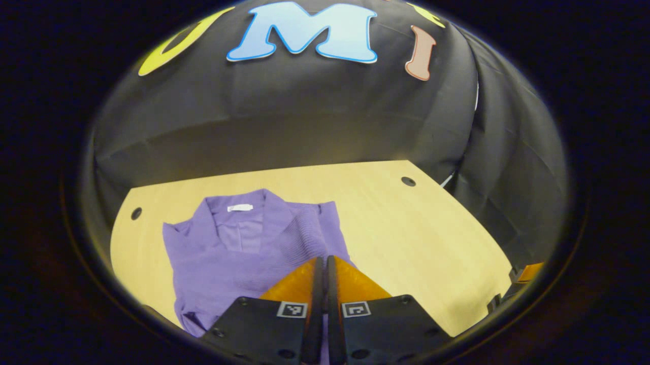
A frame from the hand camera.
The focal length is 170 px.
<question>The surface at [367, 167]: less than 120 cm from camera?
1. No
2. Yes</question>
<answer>2</answer>
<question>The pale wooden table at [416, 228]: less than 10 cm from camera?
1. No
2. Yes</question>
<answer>1</answer>
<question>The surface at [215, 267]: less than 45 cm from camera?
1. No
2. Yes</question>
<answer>2</answer>
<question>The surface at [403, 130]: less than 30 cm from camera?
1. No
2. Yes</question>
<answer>1</answer>
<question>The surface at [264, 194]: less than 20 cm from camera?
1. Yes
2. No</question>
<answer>2</answer>
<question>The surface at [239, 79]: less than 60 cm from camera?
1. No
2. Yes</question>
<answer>2</answer>
